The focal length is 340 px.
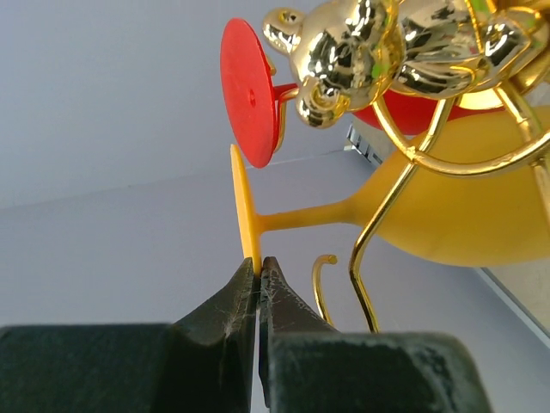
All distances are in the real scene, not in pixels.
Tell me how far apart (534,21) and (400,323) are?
40.4cm

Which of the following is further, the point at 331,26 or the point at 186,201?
the point at 186,201

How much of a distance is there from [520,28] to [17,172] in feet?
1.80

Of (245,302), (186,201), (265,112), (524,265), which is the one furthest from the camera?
(186,201)

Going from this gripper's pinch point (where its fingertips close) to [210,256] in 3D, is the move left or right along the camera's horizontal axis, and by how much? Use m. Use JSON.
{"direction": "left", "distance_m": 0.085}

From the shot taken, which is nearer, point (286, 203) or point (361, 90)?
point (361, 90)

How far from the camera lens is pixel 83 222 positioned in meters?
0.47

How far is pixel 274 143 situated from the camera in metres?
0.16

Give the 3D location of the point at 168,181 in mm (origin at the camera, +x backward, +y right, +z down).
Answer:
(-544, -182, -46)

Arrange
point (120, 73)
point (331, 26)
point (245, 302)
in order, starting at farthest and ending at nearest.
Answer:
1. point (120, 73)
2. point (245, 302)
3. point (331, 26)

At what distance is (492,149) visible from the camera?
135mm

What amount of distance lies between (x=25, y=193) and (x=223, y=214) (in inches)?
10.91

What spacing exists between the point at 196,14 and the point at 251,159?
303 mm

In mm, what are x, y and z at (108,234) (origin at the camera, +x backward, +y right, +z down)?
(-459, -236, 34)

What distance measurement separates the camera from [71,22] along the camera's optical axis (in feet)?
1.18

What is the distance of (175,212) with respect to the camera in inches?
19.75

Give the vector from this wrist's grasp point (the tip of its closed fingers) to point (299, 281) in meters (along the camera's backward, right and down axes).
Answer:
(-0.295, 0.035, 0.071)

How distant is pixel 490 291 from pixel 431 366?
1.659ft

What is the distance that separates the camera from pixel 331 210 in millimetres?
150

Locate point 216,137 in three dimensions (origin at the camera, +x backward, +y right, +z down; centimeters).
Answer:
(-52.8, -10.0, -11.4)

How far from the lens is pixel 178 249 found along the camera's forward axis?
455 mm

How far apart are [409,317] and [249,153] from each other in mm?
335

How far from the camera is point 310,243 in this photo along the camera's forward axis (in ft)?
1.61

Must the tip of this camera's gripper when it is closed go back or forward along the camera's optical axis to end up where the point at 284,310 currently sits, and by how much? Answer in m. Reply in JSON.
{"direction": "back", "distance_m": 0.061}

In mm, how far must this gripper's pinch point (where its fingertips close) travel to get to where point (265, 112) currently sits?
73

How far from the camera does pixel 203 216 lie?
50.3 cm
